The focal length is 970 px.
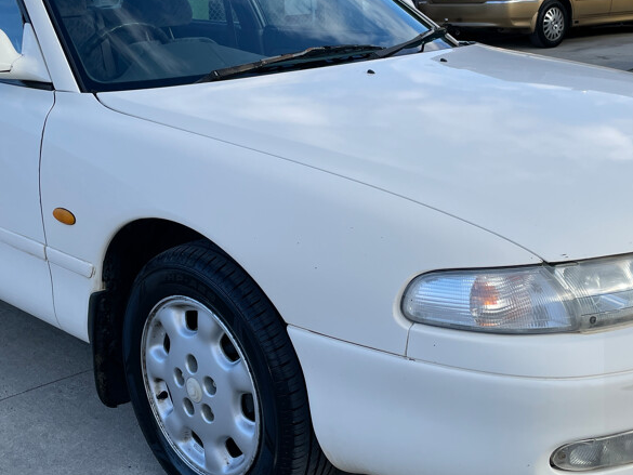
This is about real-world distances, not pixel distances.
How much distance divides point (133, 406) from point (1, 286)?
682 mm

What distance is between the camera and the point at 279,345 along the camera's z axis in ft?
7.24

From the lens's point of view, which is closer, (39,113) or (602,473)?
(602,473)

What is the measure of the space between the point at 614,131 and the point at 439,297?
0.78 m

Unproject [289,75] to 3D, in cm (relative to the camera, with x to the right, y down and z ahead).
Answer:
(-8, -48, 287)

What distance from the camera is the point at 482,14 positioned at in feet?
40.5

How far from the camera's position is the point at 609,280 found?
6.44ft

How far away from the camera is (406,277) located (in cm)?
199

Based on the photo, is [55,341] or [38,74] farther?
[55,341]

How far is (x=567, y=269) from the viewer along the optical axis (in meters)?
1.94

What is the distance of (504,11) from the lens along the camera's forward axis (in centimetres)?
1222

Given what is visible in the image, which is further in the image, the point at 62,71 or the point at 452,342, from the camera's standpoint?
the point at 62,71

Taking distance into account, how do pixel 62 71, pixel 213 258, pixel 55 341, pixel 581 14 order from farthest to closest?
pixel 581 14 → pixel 55 341 → pixel 62 71 → pixel 213 258

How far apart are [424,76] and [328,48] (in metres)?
0.37

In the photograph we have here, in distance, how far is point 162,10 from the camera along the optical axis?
308cm

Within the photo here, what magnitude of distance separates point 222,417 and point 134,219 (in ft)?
1.82

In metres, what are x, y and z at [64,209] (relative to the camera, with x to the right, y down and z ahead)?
(-0.71, -0.08, 2.73)

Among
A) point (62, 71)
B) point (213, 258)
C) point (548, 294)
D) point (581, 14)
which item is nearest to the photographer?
point (548, 294)

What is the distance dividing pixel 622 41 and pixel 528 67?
11.0m

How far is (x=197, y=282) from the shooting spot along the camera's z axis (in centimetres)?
236

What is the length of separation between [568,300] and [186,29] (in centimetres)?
164

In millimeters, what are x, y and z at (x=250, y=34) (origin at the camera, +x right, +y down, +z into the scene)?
(-210, -650, 3100)

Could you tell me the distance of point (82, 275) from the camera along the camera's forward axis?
2734 millimetres
